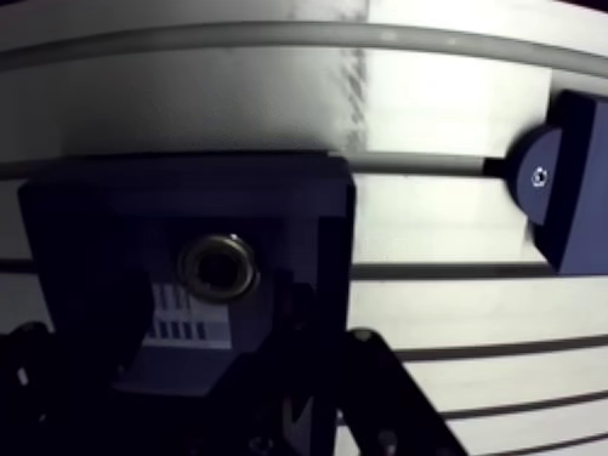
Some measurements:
Quick one: depth of the spot at (460, 376) (inches)? Digits only. Answer: 9.2
Tell me the distance from the camera to the spot at (202, 301). (in inches) Digits only. Answer: 7.7
how about the housing at (590, 231), is it farther than 16 in from the camera Answer: no
Estimate the distance between the camera and the spot at (41, 306). (in inches) Digits only. Answer: 8.3
How far from the camera would you say the spot at (557, 296) is (inches)? Digits only. Answer: 8.3
